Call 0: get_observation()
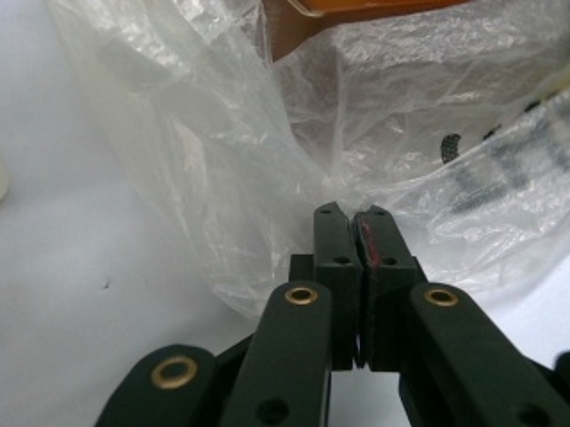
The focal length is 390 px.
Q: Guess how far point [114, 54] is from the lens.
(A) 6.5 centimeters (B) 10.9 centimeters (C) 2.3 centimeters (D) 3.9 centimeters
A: B
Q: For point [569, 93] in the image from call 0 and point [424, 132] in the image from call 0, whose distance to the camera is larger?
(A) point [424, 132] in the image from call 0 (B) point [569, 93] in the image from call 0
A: B
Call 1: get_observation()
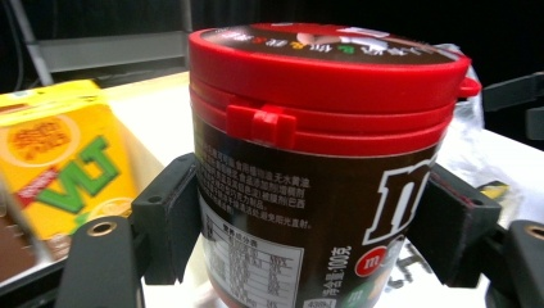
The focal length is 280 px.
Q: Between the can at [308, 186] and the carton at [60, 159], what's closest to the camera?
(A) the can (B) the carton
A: A
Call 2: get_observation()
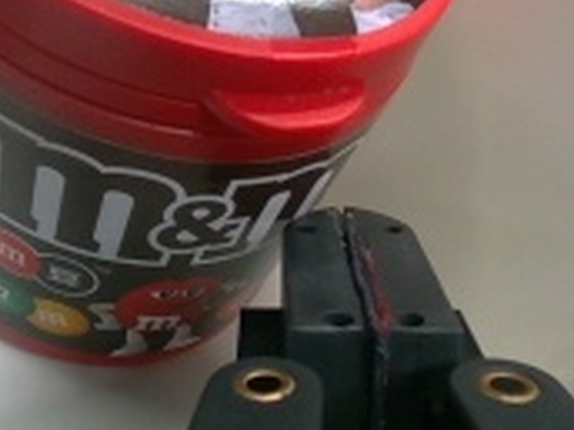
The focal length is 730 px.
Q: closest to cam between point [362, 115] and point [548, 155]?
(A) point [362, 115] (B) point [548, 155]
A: A
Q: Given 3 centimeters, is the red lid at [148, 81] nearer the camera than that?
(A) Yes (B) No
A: B
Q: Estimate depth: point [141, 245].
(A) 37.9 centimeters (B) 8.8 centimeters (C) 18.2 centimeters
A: B
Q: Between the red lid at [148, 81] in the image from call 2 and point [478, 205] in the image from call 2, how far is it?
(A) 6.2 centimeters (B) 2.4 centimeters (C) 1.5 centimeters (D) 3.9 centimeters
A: A
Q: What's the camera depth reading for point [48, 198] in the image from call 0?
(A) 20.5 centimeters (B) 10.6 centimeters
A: B
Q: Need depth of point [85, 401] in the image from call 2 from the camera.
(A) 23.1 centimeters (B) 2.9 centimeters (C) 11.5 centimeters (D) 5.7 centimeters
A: C
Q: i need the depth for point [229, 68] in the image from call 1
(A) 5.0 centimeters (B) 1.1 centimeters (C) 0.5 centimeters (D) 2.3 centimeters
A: A
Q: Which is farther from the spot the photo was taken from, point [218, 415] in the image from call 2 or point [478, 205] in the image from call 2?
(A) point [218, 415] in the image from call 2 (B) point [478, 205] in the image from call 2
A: B
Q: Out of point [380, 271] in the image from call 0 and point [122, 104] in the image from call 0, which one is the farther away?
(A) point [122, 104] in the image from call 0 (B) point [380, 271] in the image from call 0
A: A
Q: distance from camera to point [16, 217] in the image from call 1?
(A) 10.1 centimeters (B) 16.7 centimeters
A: B
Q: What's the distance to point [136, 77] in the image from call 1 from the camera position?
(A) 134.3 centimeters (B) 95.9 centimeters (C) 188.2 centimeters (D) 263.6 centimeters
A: C
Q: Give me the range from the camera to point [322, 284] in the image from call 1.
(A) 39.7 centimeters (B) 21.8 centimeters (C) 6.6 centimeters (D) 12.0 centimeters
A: C
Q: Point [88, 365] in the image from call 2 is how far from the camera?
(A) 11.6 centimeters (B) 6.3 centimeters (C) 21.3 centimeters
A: A
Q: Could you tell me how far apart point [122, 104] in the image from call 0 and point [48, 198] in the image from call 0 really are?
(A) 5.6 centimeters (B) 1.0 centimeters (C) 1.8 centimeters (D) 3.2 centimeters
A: D
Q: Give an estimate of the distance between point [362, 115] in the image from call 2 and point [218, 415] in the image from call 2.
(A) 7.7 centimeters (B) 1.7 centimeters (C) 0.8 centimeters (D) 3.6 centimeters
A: D
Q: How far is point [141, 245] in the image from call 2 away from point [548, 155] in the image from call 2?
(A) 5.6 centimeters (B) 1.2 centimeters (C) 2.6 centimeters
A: A
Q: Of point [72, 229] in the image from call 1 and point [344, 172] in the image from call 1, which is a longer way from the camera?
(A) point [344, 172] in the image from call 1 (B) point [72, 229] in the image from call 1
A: B
